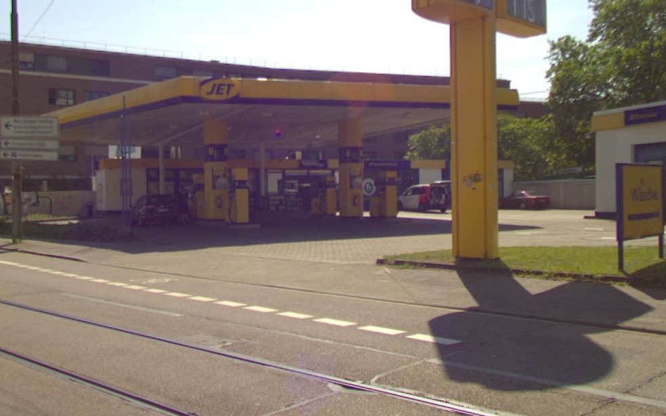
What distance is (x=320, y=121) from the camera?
104ft

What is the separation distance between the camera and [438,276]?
40.4ft

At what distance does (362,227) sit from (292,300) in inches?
718

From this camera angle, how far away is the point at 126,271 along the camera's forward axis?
50.0ft

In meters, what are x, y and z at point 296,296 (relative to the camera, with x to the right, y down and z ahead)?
(-0.60, 1.37, 10.72)

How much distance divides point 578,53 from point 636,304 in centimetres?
5667

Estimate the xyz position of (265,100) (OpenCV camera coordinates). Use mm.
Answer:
(-2485, -3807, 24581)

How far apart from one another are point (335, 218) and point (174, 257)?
1798 cm

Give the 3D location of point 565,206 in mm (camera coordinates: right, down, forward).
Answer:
(16096, -116, 49482)

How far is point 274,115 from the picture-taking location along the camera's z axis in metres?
28.5

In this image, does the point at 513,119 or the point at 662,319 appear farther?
the point at 513,119

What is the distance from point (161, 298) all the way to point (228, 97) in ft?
47.4

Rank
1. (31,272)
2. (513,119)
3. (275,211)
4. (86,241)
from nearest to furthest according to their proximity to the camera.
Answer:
(31,272) < (86,241) < (275,211) < (513,119)

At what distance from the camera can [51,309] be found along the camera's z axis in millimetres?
9367

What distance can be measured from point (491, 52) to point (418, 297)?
16.6ft

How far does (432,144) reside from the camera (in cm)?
5864

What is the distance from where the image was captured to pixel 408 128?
36.9 m

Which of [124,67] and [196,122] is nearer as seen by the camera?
[196,122]

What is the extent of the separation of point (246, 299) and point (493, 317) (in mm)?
3711

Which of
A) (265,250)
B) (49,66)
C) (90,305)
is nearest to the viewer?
(90,305)

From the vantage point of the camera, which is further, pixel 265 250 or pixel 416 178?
pixel 416 178

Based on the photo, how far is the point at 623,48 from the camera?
5644 cm

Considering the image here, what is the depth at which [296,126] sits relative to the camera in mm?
33464
